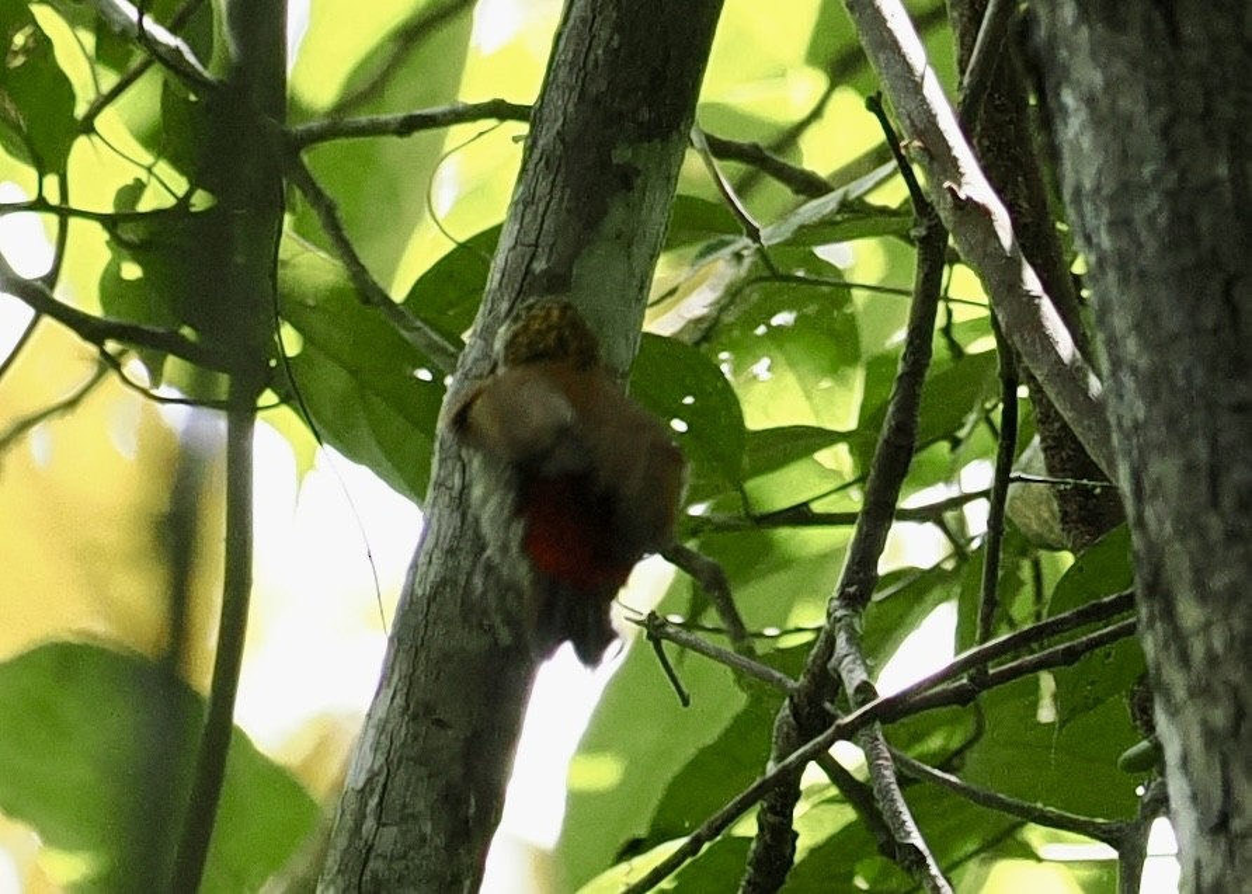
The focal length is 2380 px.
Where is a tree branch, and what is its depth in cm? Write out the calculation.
Position in the image: (1015, 804)
Endpoints: (891, 754), (1122, 838)
Size in the image = sqrt((1122 - 891)^2 + (838 - 754)^2) = 246 px
Real size ≈ 10.5 cm
Distance from the camera = focal length * real size / size in the image = 2380 * 10.5 / 246 = 101.6 cm
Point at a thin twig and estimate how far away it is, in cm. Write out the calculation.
Position in the image: (904, 710)
Endpoints: (626, 891), (1127, 592)
Size in the image = sqrt((1127 - 626)^2 + (891 - 592)^2) = 583 px
Real size ≈ 22.8 cm
Distance from the camera = focal length * real size / size in the image = 2380 * 22.8 / 583 = 93.1 cm
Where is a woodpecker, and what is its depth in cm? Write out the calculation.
Position in the image: (564, 476)
Endpoints: (536, 302), (598, 661)
Size in the image = sqrt((598 - 536)^2 + (661 - 302)^2) = 364 px
Real size ≈ 13.6 cm
Distance from the camera = focal length * real size / size in the image = 2380 * 13.6 / 364 = 88.9 cm
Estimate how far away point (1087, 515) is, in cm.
127.0
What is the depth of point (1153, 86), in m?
0.719
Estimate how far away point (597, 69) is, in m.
1.144
